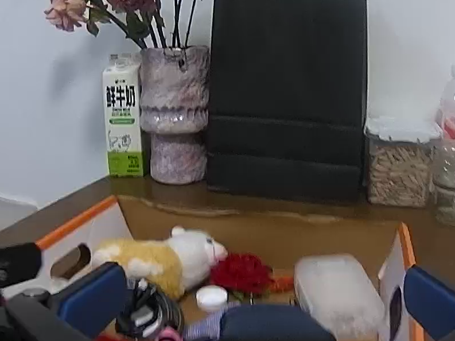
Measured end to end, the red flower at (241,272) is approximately 58 mm.
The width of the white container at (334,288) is 71 mm.
